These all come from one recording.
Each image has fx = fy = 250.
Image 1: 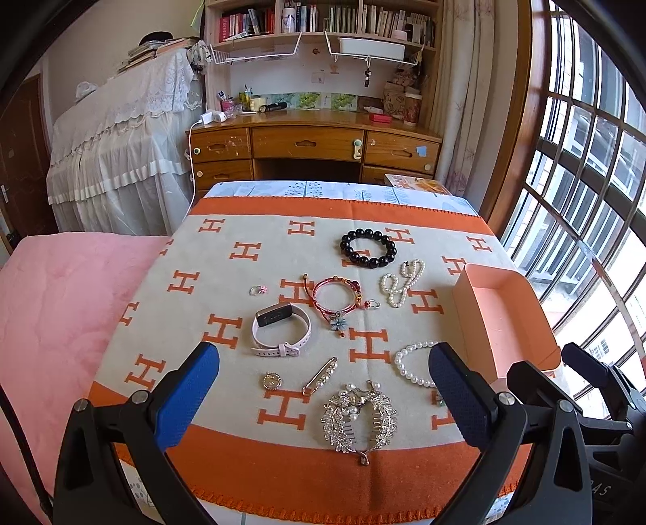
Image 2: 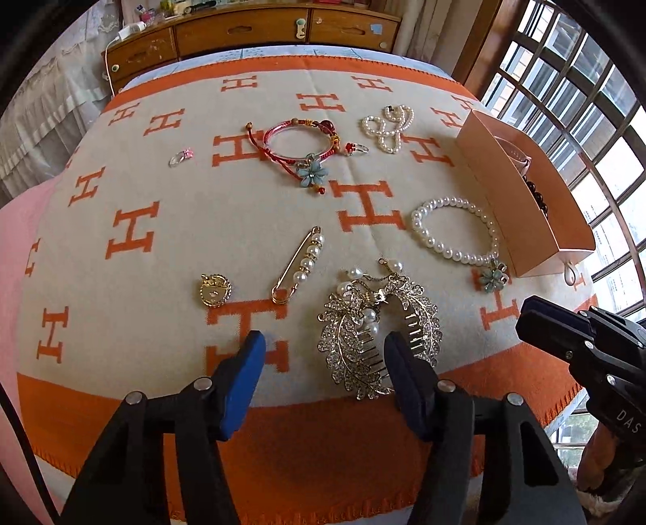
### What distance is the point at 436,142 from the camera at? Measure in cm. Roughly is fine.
21

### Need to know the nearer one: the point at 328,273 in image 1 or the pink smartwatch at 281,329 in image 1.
pink smartwatch at 281,329 in image 1

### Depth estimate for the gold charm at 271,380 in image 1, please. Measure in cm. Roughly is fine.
24

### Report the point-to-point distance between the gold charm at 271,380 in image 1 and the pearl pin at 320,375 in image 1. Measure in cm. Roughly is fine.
5

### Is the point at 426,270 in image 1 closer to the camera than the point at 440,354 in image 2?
no

